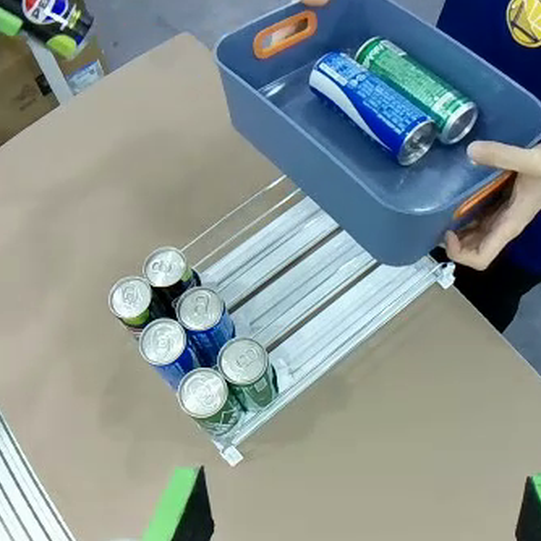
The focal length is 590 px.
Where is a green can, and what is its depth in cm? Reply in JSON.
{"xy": [451, 109], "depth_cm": 52.3}
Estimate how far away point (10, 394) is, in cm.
70.9
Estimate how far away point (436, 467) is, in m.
0.70
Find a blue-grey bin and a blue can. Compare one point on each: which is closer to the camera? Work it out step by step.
Blue-grey bin: at (353, 177), depth ≈ 46.5 cm
Blue can: at (391, 120), depth ≈ 52.4 cm
Comparison: 46.5 < 52.4
Closer: blue-grey bin
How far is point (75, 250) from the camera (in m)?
0.79
